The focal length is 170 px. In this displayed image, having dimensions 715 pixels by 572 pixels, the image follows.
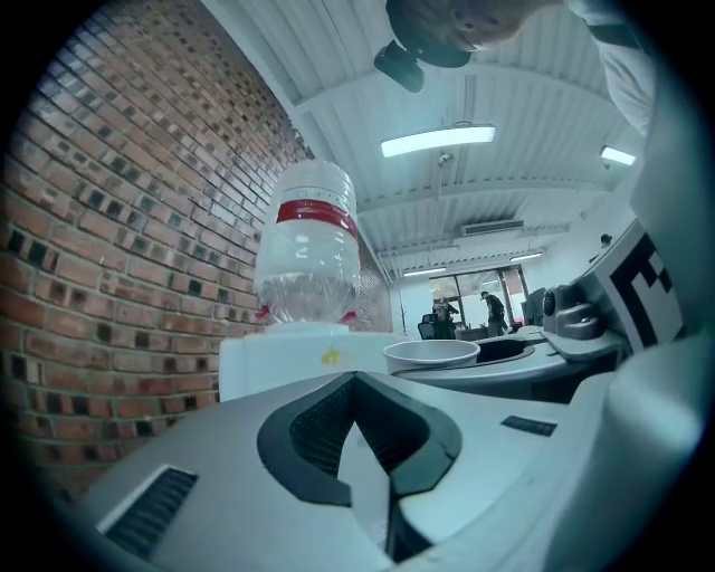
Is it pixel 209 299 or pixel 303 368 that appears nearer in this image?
pixel 303 368

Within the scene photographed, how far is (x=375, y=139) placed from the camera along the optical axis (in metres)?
1.643

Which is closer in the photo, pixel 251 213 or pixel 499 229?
pixel 251 213

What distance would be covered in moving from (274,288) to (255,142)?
0.974 meters

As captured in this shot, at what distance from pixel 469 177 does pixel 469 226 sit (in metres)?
1.208

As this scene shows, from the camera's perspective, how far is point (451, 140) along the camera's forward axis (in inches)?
49.07

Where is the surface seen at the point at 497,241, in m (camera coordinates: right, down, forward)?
(3.432, -0.986, 3.393)

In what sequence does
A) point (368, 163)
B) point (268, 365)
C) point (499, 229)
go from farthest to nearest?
point (499, 229) → point (368, 163) → point (268, 365)

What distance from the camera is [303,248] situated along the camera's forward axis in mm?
295

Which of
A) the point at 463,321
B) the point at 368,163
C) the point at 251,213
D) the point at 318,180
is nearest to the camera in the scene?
the point at 318,180

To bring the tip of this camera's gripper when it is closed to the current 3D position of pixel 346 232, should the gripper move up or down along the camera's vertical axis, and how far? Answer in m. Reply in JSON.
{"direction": "up", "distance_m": 0.161}

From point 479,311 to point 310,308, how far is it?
18.040 ft

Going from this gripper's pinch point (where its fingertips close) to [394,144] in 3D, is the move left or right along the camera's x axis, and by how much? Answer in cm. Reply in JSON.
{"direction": "right", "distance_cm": 34.8}

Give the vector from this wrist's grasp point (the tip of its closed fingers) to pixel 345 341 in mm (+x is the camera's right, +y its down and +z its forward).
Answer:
(-26, 31, 121)

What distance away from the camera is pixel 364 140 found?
1.657 metres

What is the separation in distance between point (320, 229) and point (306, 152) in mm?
1473

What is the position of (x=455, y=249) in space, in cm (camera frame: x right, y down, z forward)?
(248.2, -82.4, 392.4)

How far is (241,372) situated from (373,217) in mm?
3148

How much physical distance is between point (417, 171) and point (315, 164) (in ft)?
7.690

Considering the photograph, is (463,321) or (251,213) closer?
(251,213)

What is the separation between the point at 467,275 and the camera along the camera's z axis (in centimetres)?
458.3

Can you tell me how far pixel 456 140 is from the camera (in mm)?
1238

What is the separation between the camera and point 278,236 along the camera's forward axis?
302mm

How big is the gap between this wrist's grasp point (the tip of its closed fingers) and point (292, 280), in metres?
0.215

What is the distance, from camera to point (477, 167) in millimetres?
1903

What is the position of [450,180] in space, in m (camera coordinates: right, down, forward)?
(1.450, -1.593, 2.211)

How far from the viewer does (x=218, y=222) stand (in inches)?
20.23
